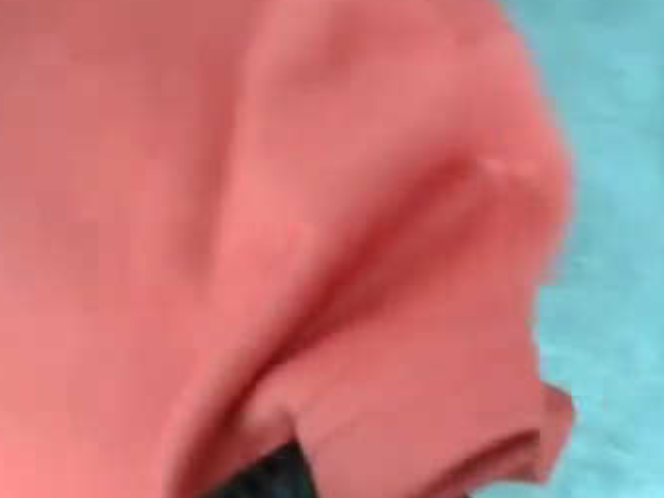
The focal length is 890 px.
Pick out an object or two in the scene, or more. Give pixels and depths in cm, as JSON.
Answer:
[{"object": "red shirt", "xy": [50, 239], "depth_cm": 14.6}]

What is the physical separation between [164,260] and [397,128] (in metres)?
0.044

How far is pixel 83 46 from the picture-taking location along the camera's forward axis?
5.46 inches

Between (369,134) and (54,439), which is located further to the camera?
(54,439)

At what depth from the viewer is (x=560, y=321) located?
150mm

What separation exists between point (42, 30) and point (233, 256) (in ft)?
0.143

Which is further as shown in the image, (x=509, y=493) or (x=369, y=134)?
(x=509, y=493)

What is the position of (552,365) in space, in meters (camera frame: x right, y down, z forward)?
(0.038, 0.020, 0.151)

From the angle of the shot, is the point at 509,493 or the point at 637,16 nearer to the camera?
the point at 637,16

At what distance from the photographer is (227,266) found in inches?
5.60

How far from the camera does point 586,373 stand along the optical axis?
0.151 meters

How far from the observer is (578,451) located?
155 mm

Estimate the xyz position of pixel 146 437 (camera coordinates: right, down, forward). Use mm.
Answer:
(-31, 32, 151)

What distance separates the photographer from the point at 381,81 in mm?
132

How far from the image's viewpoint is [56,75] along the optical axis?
140 millimetres

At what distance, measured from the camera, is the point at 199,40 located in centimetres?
13.7

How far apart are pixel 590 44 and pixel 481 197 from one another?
30 mm
